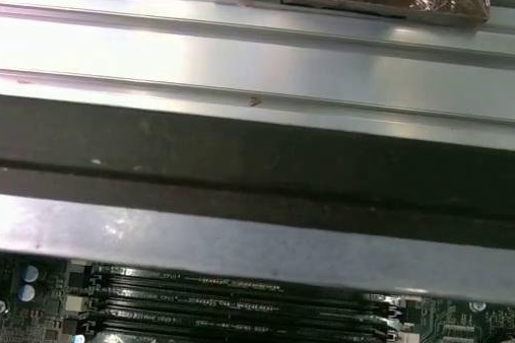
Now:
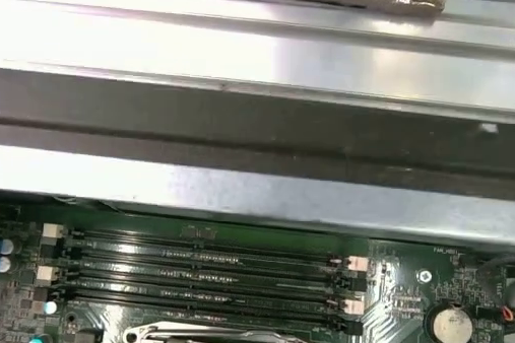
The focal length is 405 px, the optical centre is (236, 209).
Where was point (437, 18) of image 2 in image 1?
[480, 29]
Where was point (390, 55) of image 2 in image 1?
[431, 67]
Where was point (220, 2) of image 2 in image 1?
[252, 11]
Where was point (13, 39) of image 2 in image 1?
[35, 50]
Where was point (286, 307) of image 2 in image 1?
[332, 339]
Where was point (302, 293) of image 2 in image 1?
[349, 324]
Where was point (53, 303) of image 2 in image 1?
[82, 336]
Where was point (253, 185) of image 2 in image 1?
[423, 254]
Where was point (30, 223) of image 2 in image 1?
hidden
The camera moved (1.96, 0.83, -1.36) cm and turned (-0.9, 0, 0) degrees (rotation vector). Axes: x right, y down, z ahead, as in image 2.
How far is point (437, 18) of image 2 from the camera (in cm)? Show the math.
Match in image 1: (480, 29)
Lens distortion: small
Corrected for the turn = (480, 29) rotated by (0.9, 0, 0) degrees = (482, 21)
Shift in x = 482 - 437 = 45 px
Pixels from centre = 482 - 236 = 246 px
Depth = (focal length * move right - pixels from centre * move ahead) / shift = (405 * 1.96 - 246 * (-1.36)) / 45 = (793.8 - (-334.56)) / 45 = 1128.36 / 45 = 25.1 cm
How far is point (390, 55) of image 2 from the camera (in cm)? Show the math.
Match in image 1: (431, 67)
Lens distortion: small
Corrected for the turn = (431, 67) rotated by (0.9, 0, 0) degrees = (432, 60)
Shift in x = 432 - 390 = 42 px
Pixels from centre = 432 - 236 = 196 px
Depth = (focal length * move right - pixels from centre * move ahead) / shift = (405 * 1.96 - 196 * (-1.36)) / 42 = (793.8 - (-266.56)) / 42 = 1060.36 / 42 = 25.2 cm
